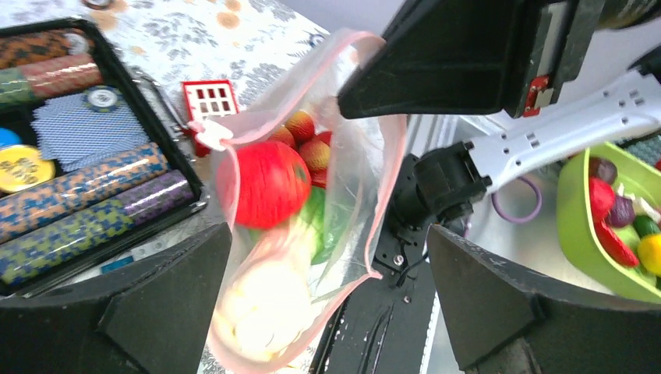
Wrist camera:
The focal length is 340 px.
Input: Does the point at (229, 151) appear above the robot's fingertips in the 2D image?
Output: yes
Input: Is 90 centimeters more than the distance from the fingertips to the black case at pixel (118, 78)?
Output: yes
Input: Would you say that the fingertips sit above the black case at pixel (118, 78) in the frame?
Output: no
